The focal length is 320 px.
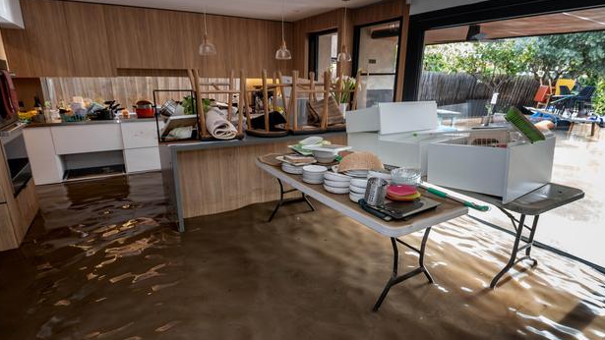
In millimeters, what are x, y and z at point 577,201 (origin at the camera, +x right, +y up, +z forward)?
(2286, -265, 2605)

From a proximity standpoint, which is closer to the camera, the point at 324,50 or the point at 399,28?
the point at 399,28

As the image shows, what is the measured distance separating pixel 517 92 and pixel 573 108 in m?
0.44

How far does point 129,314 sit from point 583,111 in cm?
357

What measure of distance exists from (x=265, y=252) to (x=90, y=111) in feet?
11.8

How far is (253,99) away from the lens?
14.0ft

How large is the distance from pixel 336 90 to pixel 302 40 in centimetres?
315

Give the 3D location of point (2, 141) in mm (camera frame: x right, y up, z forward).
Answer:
(-2537, 238, 2744)

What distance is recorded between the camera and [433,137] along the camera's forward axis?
7.31 ft

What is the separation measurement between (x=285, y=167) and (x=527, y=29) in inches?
98.9

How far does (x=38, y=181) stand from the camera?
425 cm

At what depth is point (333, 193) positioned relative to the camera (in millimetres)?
1756

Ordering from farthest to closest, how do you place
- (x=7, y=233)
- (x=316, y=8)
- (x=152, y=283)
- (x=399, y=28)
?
(x=316, y=8)
(x=399, y=28)
(x=7, y=233)
(x=152, y=283)

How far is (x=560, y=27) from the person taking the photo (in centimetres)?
256

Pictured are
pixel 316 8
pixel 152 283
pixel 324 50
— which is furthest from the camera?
pixel 324 50

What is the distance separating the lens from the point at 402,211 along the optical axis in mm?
1428

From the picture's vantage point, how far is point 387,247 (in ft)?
8.87

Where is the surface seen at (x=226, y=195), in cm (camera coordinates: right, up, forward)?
(-80, -26, 338)

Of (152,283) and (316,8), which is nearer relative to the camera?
(152,283)

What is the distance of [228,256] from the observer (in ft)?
8.40

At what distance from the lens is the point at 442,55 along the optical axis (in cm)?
359

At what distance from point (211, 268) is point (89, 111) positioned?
11.6 ft

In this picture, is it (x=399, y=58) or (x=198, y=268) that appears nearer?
(x=198, y=268)
